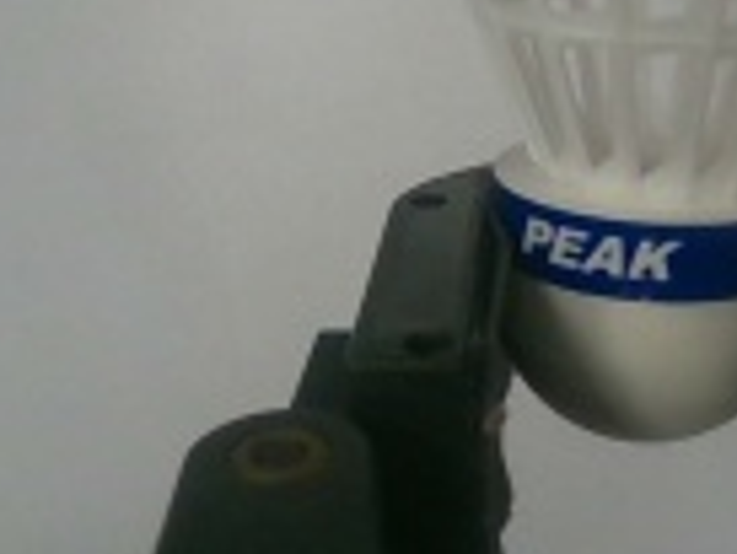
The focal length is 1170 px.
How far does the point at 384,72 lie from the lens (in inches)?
10.79

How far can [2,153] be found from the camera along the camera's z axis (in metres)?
0.289

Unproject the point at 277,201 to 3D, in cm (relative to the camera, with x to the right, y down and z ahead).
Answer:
(-2.0, -1.8, 28.0)

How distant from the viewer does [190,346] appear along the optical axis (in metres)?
0.287

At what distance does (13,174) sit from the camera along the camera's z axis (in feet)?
0.949

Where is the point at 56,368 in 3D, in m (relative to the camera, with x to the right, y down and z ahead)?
(-0.073, 0.021, 0.292)

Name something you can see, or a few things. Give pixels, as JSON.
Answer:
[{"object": "shuttlecock", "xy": [653, 293]}]

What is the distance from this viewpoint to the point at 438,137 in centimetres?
27.4

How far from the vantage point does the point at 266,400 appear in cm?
28.5

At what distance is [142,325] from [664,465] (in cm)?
12.8

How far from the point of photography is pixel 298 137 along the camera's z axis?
0.278 metres

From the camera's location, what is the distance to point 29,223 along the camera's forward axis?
290 mm
